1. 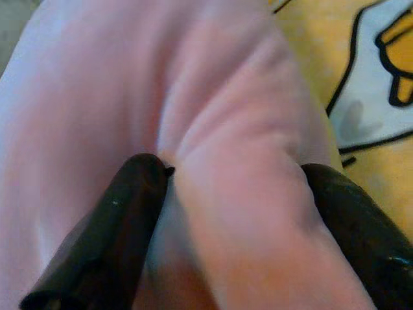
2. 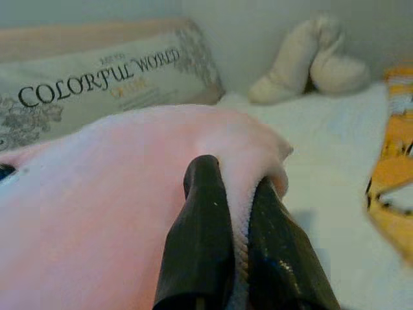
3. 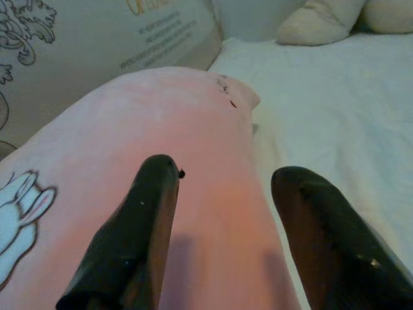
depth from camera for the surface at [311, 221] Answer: 0.073 metres.
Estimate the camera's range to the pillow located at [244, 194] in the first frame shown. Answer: 0.076 metres.
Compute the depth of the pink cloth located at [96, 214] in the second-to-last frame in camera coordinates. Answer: 0.102 metres.
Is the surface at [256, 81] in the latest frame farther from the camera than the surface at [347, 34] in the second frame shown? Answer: No.
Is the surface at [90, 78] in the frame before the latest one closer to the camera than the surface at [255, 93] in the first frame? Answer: No.
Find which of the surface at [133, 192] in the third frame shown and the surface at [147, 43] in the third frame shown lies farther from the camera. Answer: The surface at [147, 43] in the third frame shown.
